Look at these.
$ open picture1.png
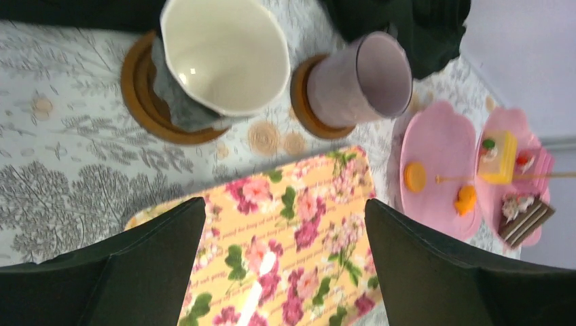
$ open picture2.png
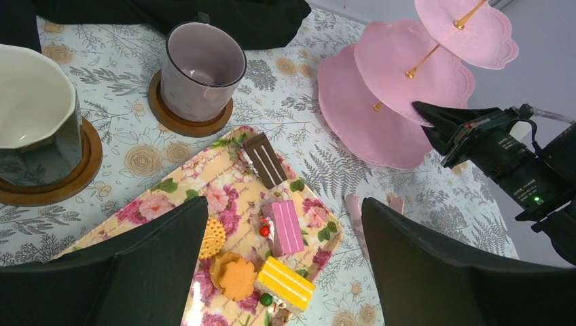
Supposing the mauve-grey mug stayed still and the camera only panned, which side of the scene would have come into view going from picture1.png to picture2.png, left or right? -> right
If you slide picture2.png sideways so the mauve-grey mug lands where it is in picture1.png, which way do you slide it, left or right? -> right
